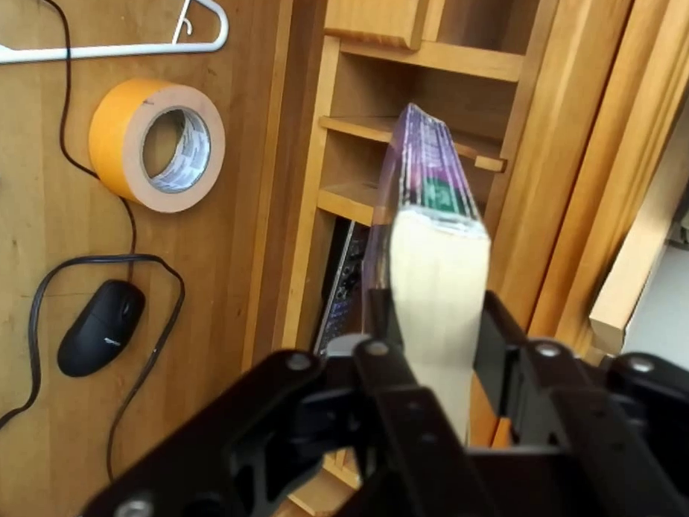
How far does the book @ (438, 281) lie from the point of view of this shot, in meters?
0.159 meters

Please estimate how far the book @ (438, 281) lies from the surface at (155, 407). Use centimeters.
59.0 centimeters

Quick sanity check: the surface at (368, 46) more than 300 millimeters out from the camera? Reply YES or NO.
YES

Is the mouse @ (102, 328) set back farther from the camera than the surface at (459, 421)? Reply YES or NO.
YES

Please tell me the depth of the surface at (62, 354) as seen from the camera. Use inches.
20.6 inches

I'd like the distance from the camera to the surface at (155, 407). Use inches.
26.0 inches

